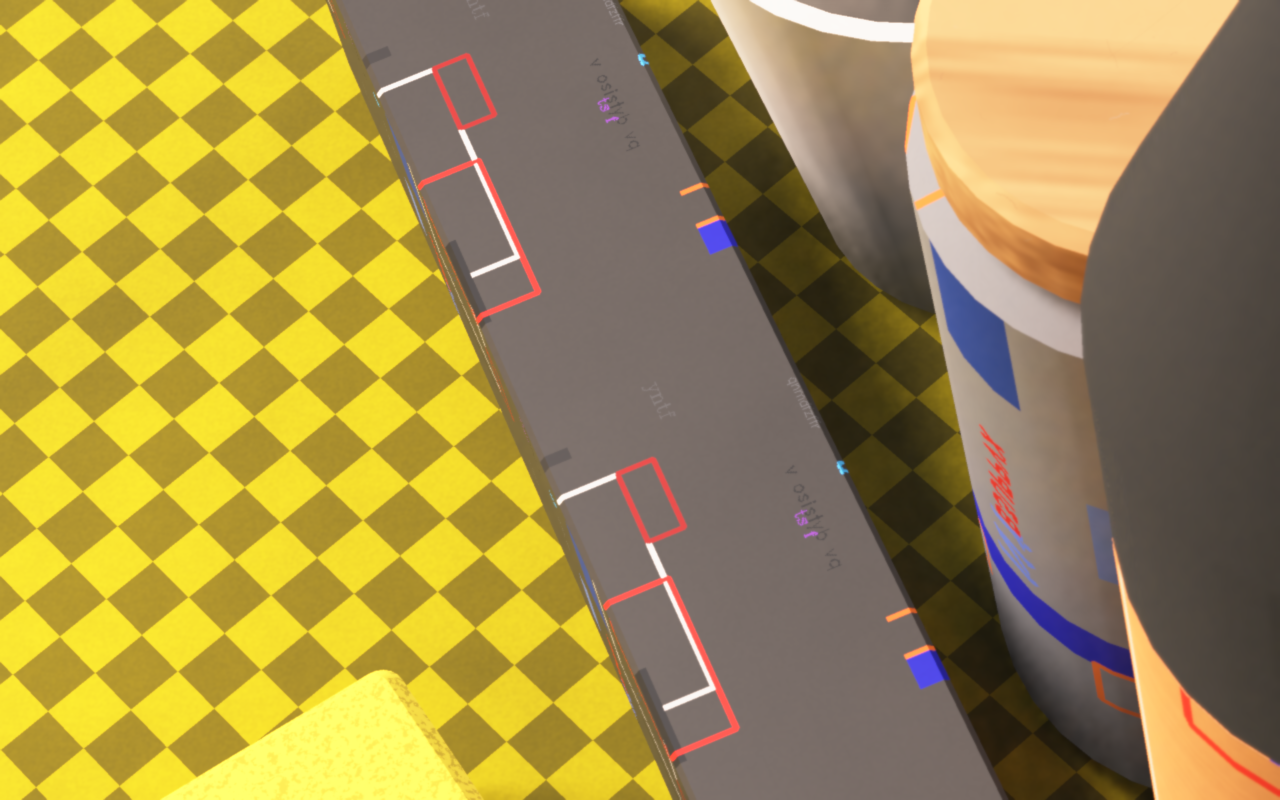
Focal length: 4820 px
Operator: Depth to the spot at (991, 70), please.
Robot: 56.2 cm from the camera.
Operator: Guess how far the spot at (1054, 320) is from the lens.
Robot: The camera is 56.3 cm from the spot at (1054, 320).
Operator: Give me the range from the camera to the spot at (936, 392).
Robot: About 69.8 cm.
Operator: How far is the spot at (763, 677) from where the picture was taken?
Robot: Roughly 62.0 cm from the viewpoint.
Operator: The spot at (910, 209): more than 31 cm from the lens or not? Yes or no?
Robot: yes
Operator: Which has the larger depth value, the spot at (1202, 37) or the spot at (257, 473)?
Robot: My answer is the spot at (257, 473).
